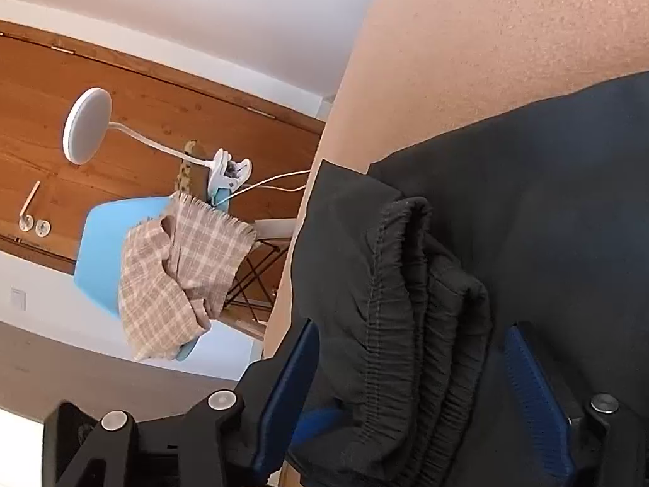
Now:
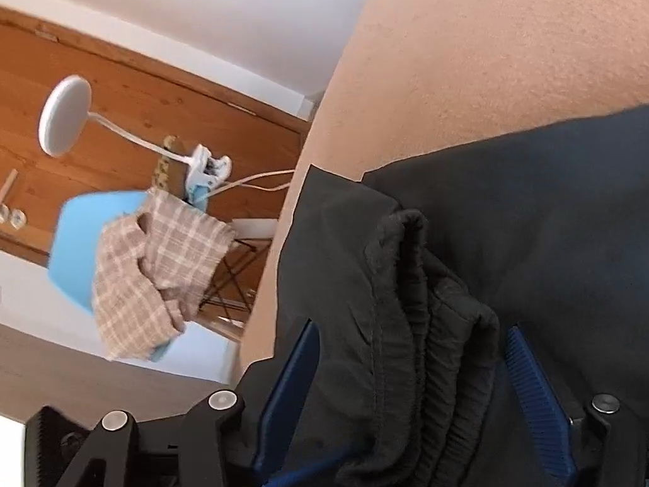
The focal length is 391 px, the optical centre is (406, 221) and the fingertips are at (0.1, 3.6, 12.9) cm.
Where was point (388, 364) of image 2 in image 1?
[385, 338]
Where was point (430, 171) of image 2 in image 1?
[428, 159]
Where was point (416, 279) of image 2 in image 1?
[416, 261]
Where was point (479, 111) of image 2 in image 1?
[470, 100]
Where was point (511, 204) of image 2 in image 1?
[497, 182]
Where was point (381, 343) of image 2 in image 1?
[378, 319]
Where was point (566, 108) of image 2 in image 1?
[546, 91]
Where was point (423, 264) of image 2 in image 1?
[424, 248]
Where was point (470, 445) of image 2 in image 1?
[465, 411]
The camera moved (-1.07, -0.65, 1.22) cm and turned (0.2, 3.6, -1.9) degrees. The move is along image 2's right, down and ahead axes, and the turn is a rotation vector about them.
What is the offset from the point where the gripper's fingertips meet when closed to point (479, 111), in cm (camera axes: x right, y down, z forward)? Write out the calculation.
Match in image 1: (470, 100)
Lens distortion: small
Corrected for the turn = (470, 100) rotated by (-0.2, -3.6, 1.9) degrees = (449, 104)
Disparity in x = 449 - 479 = -30 px
Pixels from centre = 449 - 406 = 43 px
Depth = (focal length × move right - pixels from centre × move ahead) / disparity = (391 × (-1.07) - 43 × 1.22) / (-30) = (-418.37 - 52.46) / (-30) = -470.83 / (-30) = 15.7 cm
Right of the camera ≈ 3.1 cm
Down from the camera ≈ -4.6 cm
Offset = (right, down, depth) - fingertips = (3.1, -4.6, 15.7) - (0.1, 3.6, 12.9) = (3.0, -8.2, 2.8) cm
Between the fingers? no
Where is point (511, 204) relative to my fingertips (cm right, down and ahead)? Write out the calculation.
Match in image 1: (497, 182)
Lens distortion: small
Corrected for the turn = (497, 182) rotated by (-0.2, -3.6, 1.9) degrees = (473, 186)
Disparity in x = 473 - 511 = -38 px
Pixels from centre = 473 - 406 = 67 px
Depth = (focal length × move right - pixels from centre × move ahead) / disparity = (391 × (-1.07) - 67 × 1.22) / (-38) = (-418.37 - 81.74) / (-38) = -500.11 / (-38) = 13.2 cm
Right of the camera = (x - centre x) × depth / focal length = (511 - 406) × 13.2 / 391 = 3.5 cm
Down from the camera = (y - centre y) × depth / focal length = (204 - 221) × 13.2 / 391 = -0.6 cm
Offset = (right, down, depth) - fingertips = (3.5, -0.6, 13.2) - (0.1, 3.6, 12.9) = (3.4, -4.2, 0.3) cm
Between the fingers? no
